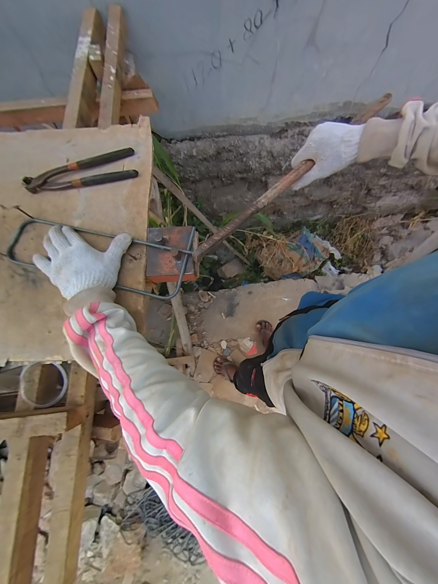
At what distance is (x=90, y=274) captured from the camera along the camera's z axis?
0.361 meters

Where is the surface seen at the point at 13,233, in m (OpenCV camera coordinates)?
(-0.415, -0.118, 0.435)

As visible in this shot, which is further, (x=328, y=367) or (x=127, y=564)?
(x=127, y=564)

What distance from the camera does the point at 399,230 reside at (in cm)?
193.2

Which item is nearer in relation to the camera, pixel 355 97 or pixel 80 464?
pixel 80 464

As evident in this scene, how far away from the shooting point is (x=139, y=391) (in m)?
0.244

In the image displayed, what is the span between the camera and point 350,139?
0.386m

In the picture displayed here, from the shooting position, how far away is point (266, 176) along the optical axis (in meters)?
1.355

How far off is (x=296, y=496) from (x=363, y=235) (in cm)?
222.7

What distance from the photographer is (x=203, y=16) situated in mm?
732

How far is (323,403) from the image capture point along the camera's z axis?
0.223m

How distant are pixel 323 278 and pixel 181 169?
44.15 inches

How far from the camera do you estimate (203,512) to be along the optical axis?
0.520 ft

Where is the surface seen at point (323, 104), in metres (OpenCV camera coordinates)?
(0.516, -0.922, 1.059)

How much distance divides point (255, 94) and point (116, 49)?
0.602 m

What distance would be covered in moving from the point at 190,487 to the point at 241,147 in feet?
4.630

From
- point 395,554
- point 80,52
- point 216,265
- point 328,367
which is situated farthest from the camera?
point 216,265

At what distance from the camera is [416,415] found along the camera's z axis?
0.132 metres

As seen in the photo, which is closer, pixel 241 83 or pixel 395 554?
pixel 395 554

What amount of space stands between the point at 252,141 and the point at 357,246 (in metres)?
1.330

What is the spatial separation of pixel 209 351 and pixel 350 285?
101.4 centimetres

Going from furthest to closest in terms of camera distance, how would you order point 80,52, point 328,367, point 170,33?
1. point 170,33
2. point 80,52
3. point 328,367

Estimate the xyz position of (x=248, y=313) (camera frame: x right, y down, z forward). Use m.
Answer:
(0.189, 0.136, 1.389)
